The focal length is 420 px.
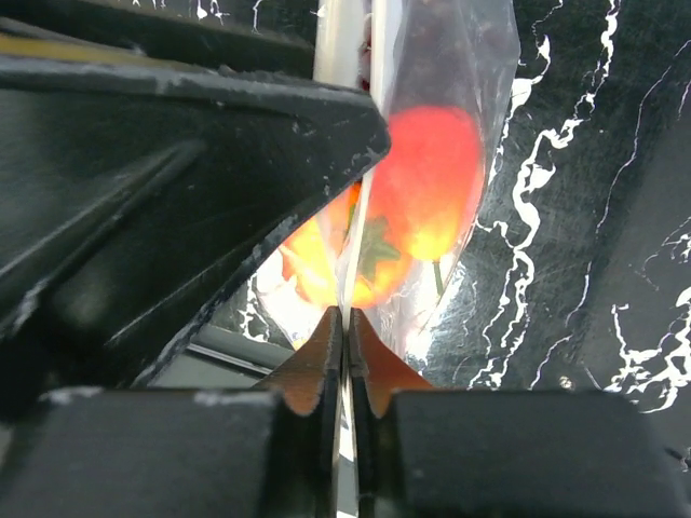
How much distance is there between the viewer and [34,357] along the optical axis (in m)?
0.070

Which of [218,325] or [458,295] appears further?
[218,325]

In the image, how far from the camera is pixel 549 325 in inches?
13.13

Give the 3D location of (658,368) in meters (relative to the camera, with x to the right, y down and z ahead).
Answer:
(0.239, 0.081, 0.324)

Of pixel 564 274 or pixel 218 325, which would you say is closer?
pixel 564 274

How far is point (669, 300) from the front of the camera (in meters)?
0.309

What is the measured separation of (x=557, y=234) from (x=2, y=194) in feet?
1.069

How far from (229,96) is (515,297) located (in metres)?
0.309

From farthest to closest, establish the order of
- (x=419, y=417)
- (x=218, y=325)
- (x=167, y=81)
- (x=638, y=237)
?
1. (x=218, y=325)
2. (x=638, y=237)
3. (x=167, y=81)
4. (x=419, y=417)

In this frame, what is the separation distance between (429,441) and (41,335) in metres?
0.069

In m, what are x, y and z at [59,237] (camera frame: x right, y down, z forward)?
(-0.047, -0.004, 0.068)

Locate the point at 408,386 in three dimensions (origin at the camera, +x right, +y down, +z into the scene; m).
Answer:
(0.011, 0.024, 0.082)

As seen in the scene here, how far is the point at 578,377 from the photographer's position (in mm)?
339

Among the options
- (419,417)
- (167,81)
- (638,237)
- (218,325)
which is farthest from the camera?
(218,325)

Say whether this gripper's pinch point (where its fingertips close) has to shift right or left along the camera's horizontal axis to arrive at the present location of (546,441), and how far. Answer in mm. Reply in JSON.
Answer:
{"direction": "right", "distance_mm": 16}

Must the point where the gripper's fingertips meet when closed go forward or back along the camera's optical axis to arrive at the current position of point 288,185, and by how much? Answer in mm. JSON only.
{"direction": "back", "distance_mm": 65}

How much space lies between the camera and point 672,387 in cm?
32.5

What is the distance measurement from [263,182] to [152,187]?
2.0cm

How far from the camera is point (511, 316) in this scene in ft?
1.109

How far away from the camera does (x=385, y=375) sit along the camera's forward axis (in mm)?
88

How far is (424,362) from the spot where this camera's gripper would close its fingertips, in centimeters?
23.6

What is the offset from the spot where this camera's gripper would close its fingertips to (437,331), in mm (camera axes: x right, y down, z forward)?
(76, 38, 206)

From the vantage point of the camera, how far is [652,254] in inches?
11.94

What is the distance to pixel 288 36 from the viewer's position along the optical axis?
12.50 inches

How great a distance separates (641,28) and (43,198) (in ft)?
1.124

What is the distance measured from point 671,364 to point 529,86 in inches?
9.29

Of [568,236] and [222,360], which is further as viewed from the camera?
[222,360]
